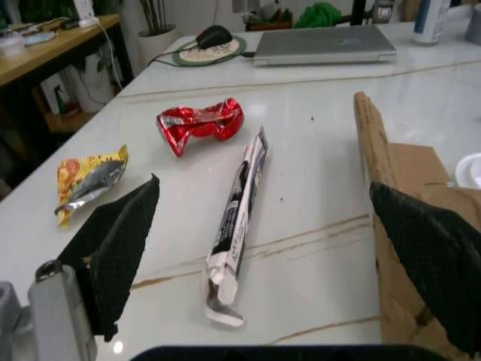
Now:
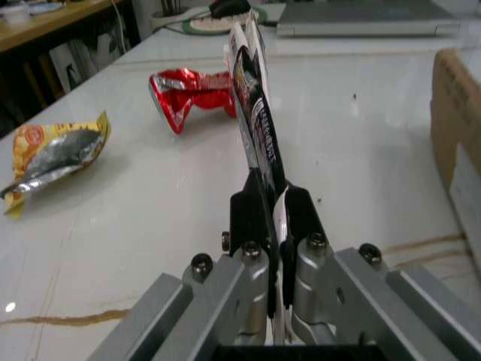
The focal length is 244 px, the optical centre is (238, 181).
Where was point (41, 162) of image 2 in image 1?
[82, 186]
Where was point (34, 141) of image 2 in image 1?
[72, 170]
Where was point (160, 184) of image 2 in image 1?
[169, 196]
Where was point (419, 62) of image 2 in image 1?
[364, 86]
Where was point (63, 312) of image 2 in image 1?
hidden
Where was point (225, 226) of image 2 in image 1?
[217, 221]
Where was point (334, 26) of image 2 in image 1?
[300, 56]
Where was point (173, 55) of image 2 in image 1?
[168, 87]
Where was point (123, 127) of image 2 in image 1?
[134, 153]
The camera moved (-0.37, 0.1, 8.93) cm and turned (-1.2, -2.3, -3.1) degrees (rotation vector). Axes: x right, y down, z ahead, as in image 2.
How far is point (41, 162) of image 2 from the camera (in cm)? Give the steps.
Match in image 1: (82, 186)
Lens distortion: small
Without the rotation = (82, 186) rotated by (1.2, 2.3, 3.1) degrees = (96, 173)
Shift in x = 96 - 41 = 55 px
Pixels from centre = 96 - 238 = -142 px
Depth = (focal length * move right - pixels from centre * move ahead) / shift = (244 * (-0.37) - (-142) * 8.93) / 55 = (-90.28 - (-1268.06)) / 55 = 1177.78 / 55 = 21.4 cm
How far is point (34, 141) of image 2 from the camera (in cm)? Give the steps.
Match in image 1: (72, 170)
Lens distortion: small, but non-square pixels can throw off triangulation
Depth by eye ~ 24.0 cm
